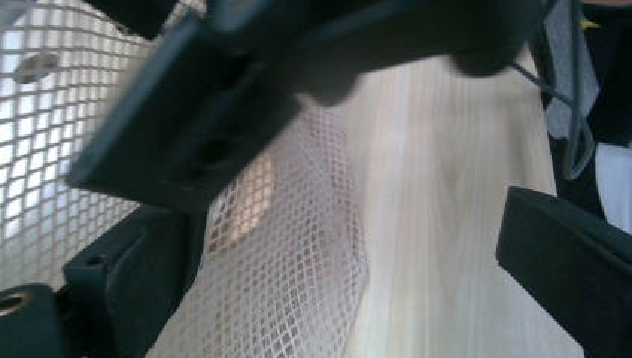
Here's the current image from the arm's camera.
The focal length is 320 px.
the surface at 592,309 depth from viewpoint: 7.7 cm
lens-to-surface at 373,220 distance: 23.0 cm
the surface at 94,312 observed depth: 6.5 cm
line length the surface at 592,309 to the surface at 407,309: 13.3 cm
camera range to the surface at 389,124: 27.0 cm
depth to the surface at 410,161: 25.0 cm
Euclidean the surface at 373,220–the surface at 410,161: 5.7 cm
